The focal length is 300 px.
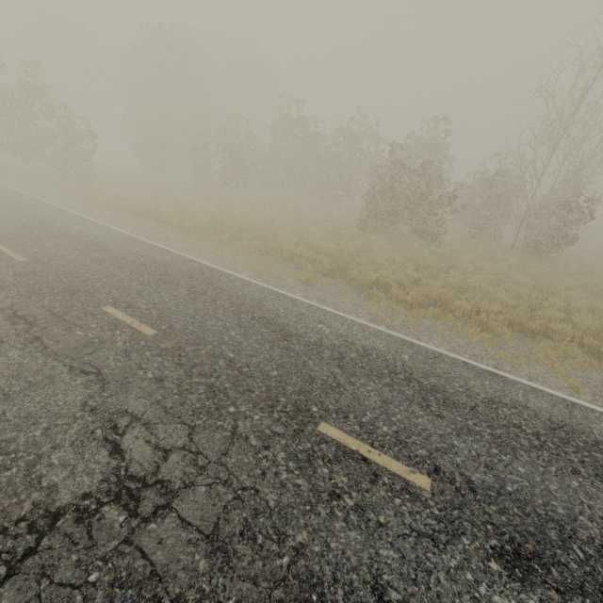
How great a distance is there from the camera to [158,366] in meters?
4.83

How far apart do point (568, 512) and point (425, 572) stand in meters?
2.13

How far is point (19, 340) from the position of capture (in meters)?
4.96

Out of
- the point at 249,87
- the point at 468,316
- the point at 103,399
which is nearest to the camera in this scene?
the point at 103,399

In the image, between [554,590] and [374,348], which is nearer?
[554,590]

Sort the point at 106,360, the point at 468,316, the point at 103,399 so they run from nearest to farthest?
the point at 103,399 → the point at 106,360 → the point at 468,316

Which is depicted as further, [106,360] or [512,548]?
[106,360]

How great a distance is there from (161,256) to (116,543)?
314 inches

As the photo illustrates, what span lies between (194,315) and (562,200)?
19010mm

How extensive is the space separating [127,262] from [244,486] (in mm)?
7390

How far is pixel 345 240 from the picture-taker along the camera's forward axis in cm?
1414

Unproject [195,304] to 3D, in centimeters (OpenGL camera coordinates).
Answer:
(-240, -7, -682)

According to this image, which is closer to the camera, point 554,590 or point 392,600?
point 392,600

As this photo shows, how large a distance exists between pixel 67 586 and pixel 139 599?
611mm

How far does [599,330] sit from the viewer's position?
853 centimetres

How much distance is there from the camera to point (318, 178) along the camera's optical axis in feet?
85.8

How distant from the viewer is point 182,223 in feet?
42.1

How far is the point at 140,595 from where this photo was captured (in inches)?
97.2

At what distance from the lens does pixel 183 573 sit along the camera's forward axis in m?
2.62

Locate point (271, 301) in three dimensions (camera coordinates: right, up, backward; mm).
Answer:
(-749, -12, -7609)

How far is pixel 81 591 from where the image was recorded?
8.05 ft
